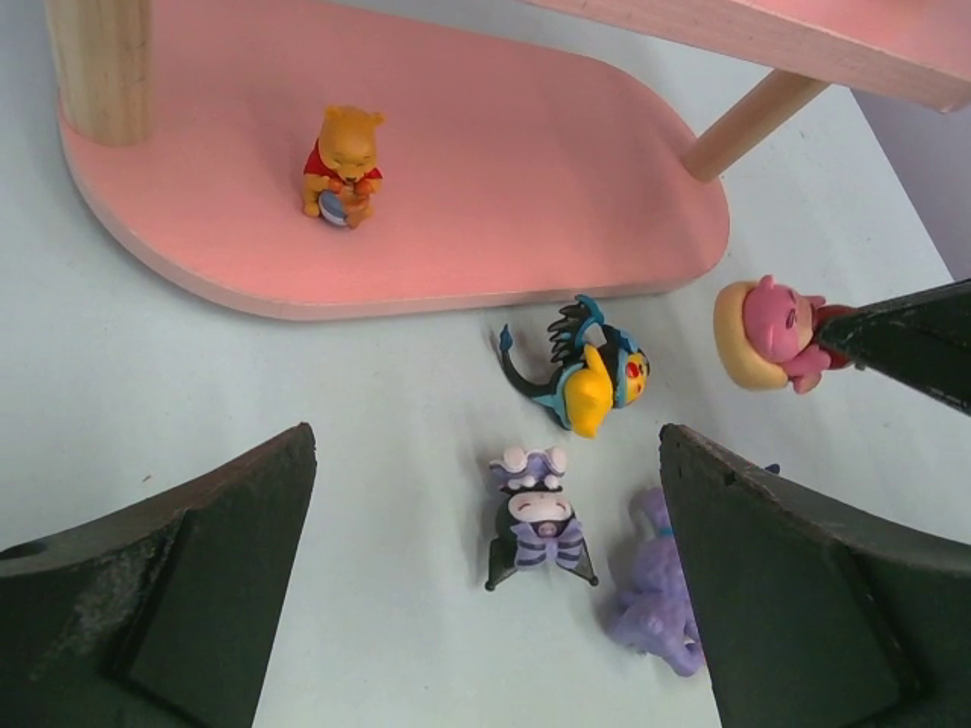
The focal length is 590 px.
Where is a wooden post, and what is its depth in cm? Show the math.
Pixel: (759, 122)
Opposite edges: (738, 102), (765, 135)
Apparent span = √((765 - 738)² + (135 - 102)²) = 43 px
True span ≈ 2.8 cm
Distance from the camera = focal length × true span / apparent span = 590 × 2.8 / 43 = 38.4 cm
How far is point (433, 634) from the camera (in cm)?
24.5
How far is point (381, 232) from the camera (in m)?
0.272
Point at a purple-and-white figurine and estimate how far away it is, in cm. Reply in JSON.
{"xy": [534, 516], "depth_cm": 25.5}
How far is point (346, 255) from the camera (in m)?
0.259
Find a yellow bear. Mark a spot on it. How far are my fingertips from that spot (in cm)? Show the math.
Where the fingertips would meet: pixel (483, 439), depth ≈ 14.9 cm
Yellow bear: pixel (342, 163), depth ≈ 23.5 cm
Ahead = object depth - fingertip depth = 23.5 - 14.9 = 8.6 cm
Right of the fingertips ≈ -5.7 cm
Down from the fingertips ≈ -10.0 cm
Straight-line distance = √(ahead² + right² + down²) = √(8.6² + (-5.7)² + (-10.0)²) = 14.4 cm
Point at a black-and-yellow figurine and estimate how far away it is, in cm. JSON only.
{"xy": [584, 372], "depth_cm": 29.6}
